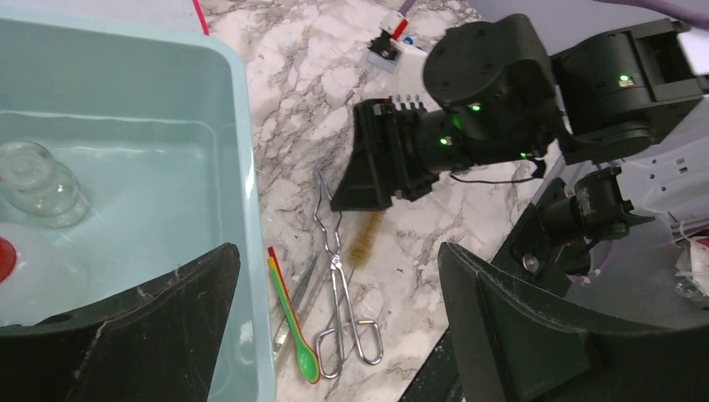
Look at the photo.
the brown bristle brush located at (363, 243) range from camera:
441mm
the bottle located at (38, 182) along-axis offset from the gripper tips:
100mm
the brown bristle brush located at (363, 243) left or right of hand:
right
